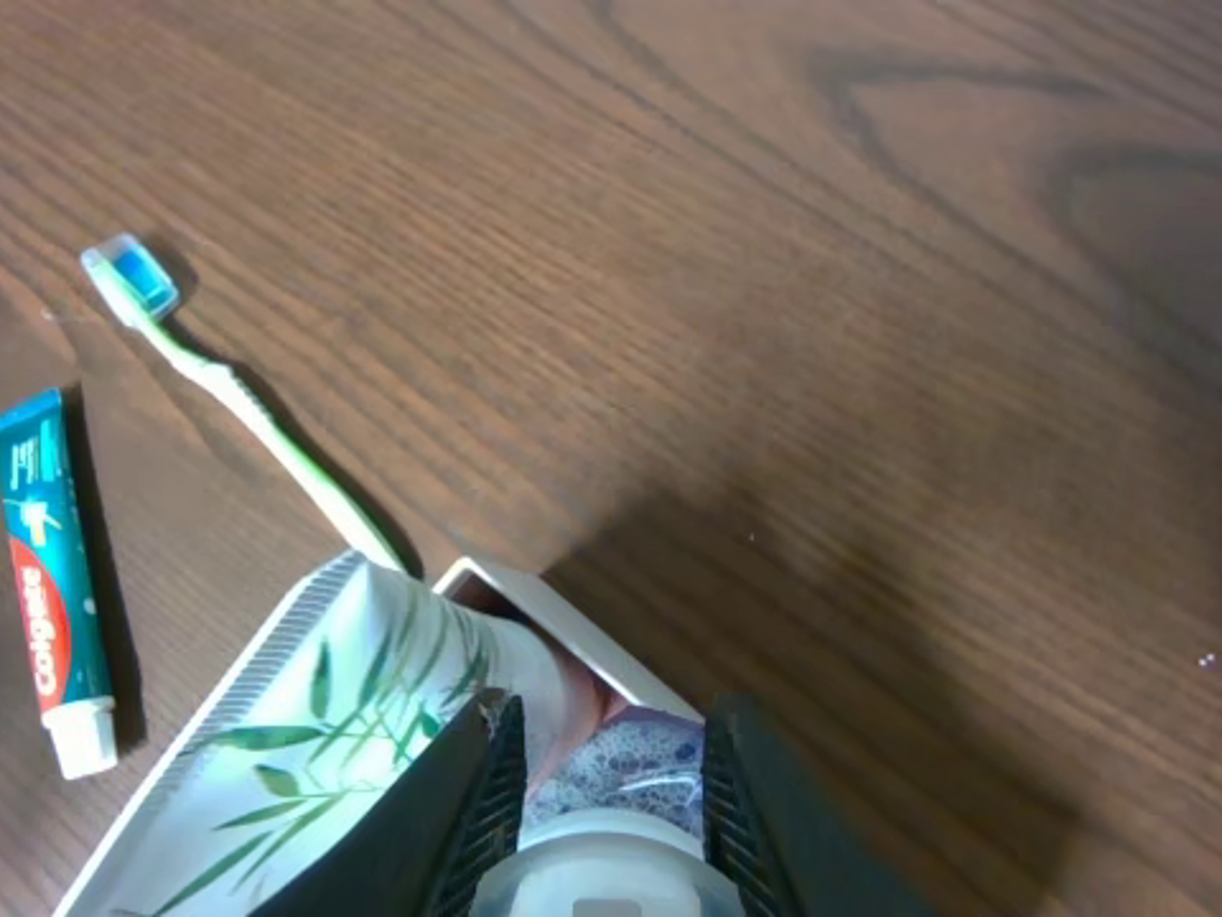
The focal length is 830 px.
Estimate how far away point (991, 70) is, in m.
0.307
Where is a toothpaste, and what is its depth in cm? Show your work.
Pixel: (31, 434)
Edge pixels: (24, 402), (86, 774)
Size in the image = √((86 − 24)² + (774 − 402)²) = 377 px
Actual size ≈ 14.6 cm
Distance = focal length × actual size ÷ size in the image = 830 × 14.6 ÷ 377 = 32.1 cm
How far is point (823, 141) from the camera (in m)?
0.310
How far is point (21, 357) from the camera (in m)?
0.336
